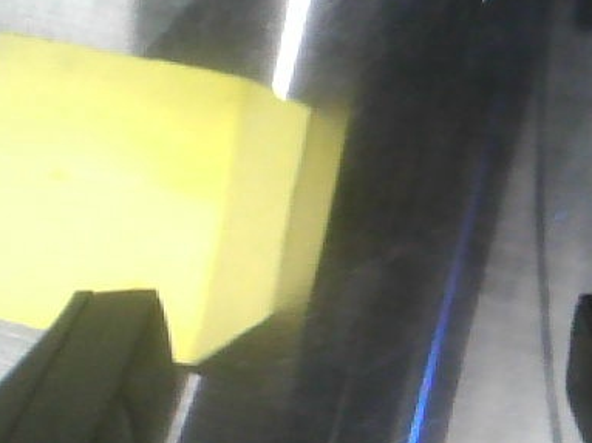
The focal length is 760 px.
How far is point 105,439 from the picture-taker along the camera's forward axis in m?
0.09

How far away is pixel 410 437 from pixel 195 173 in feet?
0.35

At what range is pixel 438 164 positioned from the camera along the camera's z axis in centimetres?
21.1

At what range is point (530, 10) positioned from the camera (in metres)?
0.20

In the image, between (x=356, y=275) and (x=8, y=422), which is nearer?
(x=8, y=422)

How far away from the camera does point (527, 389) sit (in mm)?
208

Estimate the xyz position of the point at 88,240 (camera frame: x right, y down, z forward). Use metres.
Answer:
(-0.039, 0.003, 0.149)

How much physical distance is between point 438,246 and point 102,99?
0.10 metres

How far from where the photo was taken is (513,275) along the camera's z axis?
207 millimetres

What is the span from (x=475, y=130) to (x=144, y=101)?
96mm

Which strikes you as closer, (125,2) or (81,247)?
(81,247)

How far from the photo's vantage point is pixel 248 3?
22.2 cm

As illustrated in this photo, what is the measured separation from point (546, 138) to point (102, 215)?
0.12m

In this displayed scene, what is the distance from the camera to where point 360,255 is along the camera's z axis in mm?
217

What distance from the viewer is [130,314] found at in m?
0.10

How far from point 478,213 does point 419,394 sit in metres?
0.05

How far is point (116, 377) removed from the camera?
9.3 cm

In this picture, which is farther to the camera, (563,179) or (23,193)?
(563,179)

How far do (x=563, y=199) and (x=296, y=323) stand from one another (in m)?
0.08

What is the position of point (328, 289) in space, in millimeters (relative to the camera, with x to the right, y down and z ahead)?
(9, 19, 220)

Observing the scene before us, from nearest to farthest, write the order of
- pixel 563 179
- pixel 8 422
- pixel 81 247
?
pixel 8 422, pixel 81 247, pixel 563 179

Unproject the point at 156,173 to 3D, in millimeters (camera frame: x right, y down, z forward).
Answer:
(-27, -9, 149)

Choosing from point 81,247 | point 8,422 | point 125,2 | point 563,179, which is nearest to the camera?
point 8,422
